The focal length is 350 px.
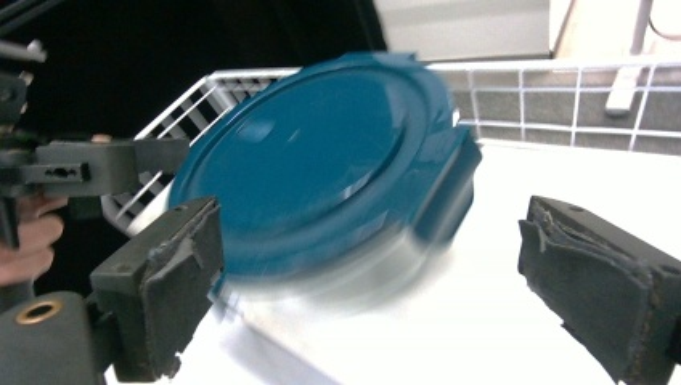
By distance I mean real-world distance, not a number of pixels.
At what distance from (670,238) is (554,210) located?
358 mm

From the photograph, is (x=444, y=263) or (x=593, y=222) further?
(x=444, y=263)

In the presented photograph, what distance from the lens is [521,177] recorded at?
1.393ft

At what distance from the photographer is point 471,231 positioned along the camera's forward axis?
393 mm

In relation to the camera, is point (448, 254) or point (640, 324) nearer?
point (640, 324)

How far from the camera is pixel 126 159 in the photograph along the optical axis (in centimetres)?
17.6

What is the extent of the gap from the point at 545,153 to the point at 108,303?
485mm

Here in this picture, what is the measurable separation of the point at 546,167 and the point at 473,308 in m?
0.208

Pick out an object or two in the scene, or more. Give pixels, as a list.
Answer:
- lid (322, 151)

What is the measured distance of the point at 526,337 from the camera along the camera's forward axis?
0.303 meters

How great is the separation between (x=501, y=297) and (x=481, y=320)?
3.0 centimetres

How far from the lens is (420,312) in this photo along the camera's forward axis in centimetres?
35.2

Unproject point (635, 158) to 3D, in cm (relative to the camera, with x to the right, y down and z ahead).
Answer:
(33.7, -3.9, 39.5)

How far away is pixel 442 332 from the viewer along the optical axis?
1.087 ft

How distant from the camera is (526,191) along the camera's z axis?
40.8 centimetres

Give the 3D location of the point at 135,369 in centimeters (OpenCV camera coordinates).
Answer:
(-3.9, 3.4, 6.7)

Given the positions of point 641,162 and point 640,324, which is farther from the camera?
point 641,162

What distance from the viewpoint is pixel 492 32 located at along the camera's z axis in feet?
4.269
